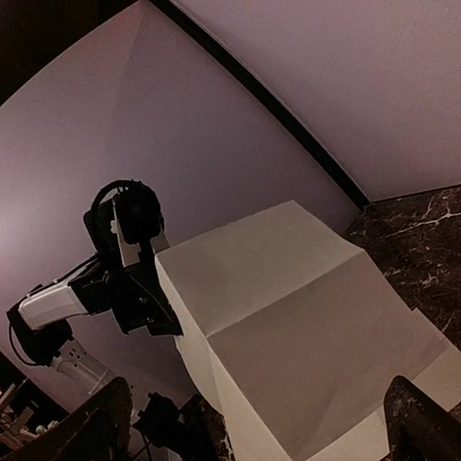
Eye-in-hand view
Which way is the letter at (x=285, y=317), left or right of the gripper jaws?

right

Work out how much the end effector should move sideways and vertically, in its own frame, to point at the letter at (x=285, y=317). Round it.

1 inch right, 2 inches down

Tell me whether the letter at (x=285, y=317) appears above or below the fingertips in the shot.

above

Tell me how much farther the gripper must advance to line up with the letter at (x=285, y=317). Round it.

4 inches

